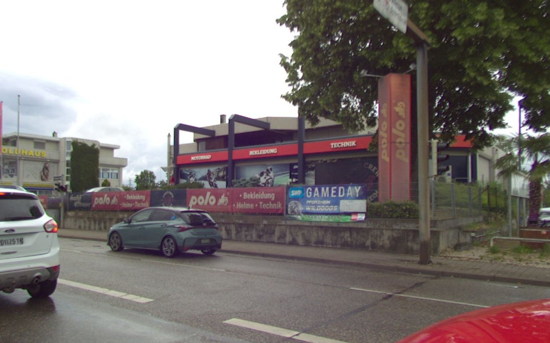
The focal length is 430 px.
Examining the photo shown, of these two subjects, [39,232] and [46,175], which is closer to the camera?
[39,232]

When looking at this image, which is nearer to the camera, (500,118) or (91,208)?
(500,118)

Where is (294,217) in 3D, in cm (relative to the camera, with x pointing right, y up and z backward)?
(66, -157, -1502)

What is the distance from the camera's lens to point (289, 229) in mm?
14975

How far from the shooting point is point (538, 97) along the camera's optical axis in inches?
577

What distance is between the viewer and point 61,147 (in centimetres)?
6898

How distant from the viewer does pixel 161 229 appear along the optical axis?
1188 cm

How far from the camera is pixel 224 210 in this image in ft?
55.6

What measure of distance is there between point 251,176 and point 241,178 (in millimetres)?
1099

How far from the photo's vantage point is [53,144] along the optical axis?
69391 millimetres

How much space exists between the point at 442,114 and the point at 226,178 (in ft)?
71.1

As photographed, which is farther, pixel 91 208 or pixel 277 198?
pixel 91 208

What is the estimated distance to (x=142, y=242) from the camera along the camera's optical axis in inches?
488

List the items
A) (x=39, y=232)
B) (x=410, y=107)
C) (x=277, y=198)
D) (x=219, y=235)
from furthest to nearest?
1. (x=277, y=198)
2. (x=410, y=107)
3. (x=219, y=235)
4. (x=39, y=232)

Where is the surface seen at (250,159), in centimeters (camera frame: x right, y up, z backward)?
(-212, 100, -3678)

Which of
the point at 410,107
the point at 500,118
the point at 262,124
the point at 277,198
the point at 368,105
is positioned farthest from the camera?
the point at 262,124

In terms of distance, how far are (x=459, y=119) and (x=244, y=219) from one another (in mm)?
10337

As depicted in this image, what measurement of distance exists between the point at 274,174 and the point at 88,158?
4751cm

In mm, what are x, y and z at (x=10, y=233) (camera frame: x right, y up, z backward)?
(-3347, -758, -5103)

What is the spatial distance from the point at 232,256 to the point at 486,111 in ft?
46.2

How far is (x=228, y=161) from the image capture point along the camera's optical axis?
125 feet

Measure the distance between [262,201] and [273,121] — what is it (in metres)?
28.0

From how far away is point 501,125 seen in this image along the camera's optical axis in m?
19.9
